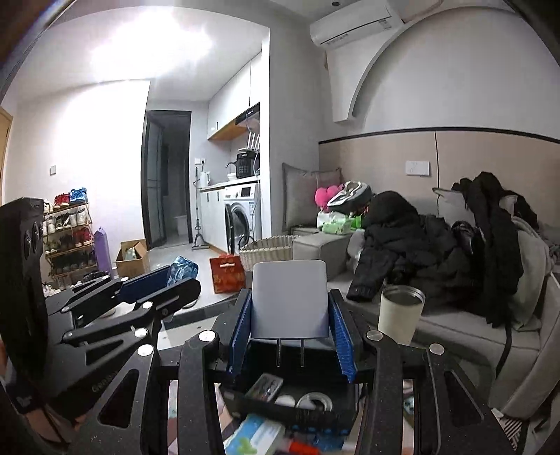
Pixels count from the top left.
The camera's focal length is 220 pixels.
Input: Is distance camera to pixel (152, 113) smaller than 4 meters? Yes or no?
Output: Yes.
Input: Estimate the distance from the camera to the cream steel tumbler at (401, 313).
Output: Approx. 0.31 meters.
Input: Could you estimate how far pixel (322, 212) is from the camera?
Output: Approx. 1.45 meters.
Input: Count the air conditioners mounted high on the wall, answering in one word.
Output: One
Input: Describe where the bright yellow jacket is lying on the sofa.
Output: The jacket on the sofa is black, not yellow.
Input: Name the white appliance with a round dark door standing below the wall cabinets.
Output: It is a front-loading washing machine.
